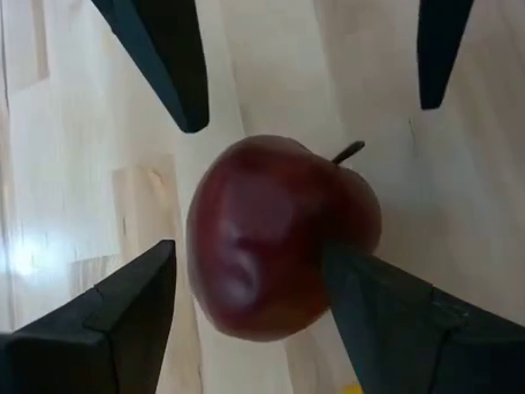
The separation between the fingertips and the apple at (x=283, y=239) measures 1.1 cm.
